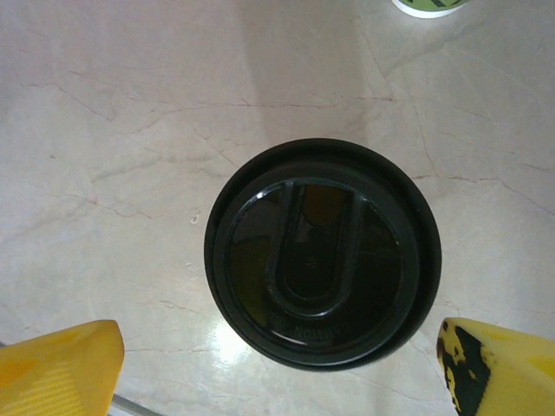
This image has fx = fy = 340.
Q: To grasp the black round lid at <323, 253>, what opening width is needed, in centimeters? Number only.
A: 8.4
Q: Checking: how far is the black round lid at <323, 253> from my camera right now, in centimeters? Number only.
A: 11.7
